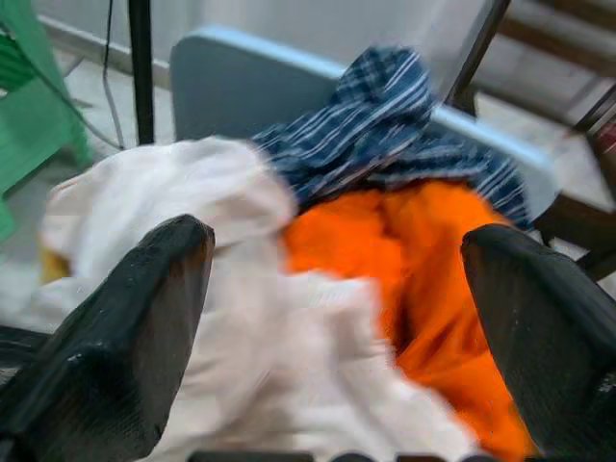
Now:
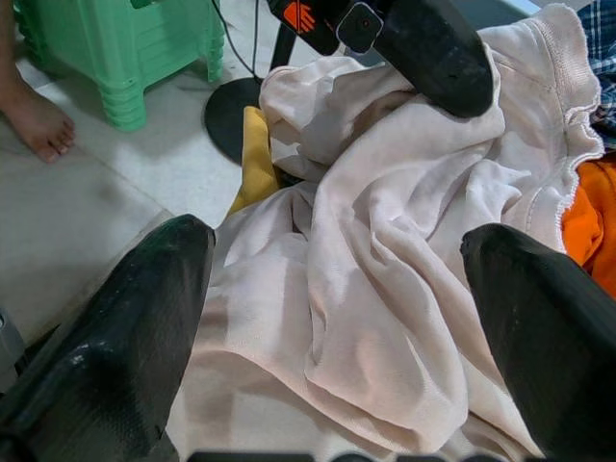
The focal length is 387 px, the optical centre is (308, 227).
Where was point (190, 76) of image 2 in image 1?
[57, 166]
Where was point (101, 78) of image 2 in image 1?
out of view
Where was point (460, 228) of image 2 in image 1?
[236, 330]
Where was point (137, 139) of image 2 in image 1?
[8, 248]
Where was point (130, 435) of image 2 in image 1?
on the gripper
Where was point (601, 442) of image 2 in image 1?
on the gripper
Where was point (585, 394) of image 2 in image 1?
on the gripper
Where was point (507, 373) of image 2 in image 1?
on the gripper
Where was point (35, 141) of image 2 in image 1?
out of view
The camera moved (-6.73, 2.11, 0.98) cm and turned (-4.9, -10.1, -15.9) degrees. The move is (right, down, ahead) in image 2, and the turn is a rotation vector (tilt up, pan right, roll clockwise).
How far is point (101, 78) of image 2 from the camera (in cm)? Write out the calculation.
Same point in image 1: out of view, so can't triangulate
Depth ≈ 79.5 cm
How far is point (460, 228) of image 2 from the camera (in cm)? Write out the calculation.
Same point in image 1: (236, 330)
Lens distortion: small
With the camera's turn undone = (236, 330) rotated by (4.9, 10.1, 15.9) degrees = (285, 280)
Parallax in x = 285 - 460 = -175 px
Pixels from centre = 285 - 308 = -23 px
Depth = (focal length * move right - pixels from centre * move ahead) / parallax = (387 * (-6.73) - (-23) * 0.98) / (-175) = (-2604.51 - (-22.54)) / (-175) = -2581.97 / (-175) = 14.8 cm
